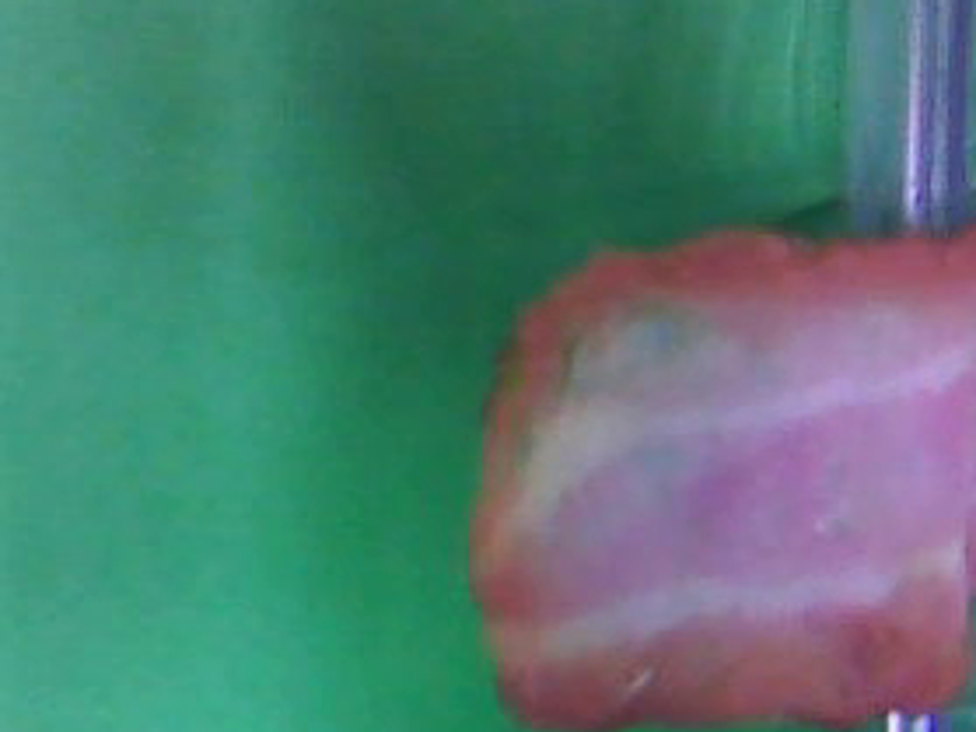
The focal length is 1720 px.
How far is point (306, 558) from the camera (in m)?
0.218
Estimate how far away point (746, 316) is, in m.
0.149
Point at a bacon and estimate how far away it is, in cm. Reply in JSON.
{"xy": [767, 450], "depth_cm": 15.3}
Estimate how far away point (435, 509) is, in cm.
21.9
